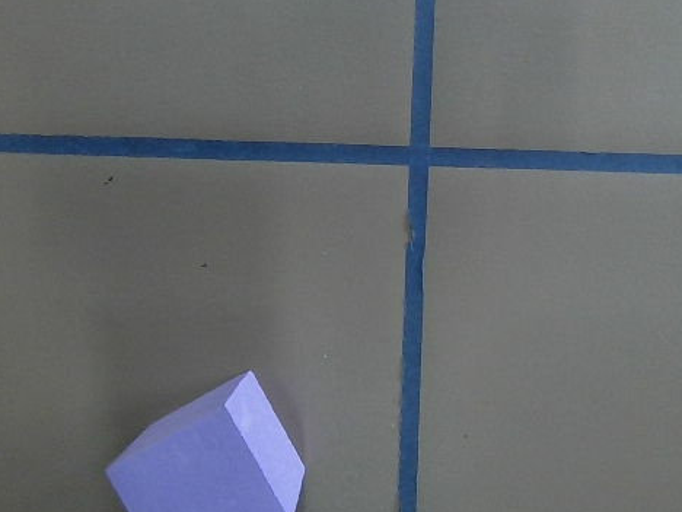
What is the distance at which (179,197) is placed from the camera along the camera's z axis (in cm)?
35.1

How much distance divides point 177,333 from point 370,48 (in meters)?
0.177

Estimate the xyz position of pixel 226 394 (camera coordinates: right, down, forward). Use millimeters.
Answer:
(-53, 64, 323)

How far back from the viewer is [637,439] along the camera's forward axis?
352mm

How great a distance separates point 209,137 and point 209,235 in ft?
0.164

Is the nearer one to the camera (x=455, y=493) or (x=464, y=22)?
(x=464, y=22)

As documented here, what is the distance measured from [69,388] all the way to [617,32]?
337 mm

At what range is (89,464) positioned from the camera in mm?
365

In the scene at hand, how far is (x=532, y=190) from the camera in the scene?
13.51 inches

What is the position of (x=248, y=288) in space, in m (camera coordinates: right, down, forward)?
(-0.047, 0.016, 0.354)

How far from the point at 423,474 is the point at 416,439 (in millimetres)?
19

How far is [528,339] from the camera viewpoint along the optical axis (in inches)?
13.78

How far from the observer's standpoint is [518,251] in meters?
0.346

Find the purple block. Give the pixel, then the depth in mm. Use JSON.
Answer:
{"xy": [210, 473], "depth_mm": 302}

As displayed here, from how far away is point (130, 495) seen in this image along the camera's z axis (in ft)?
0.997

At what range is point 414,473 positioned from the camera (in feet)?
1.177
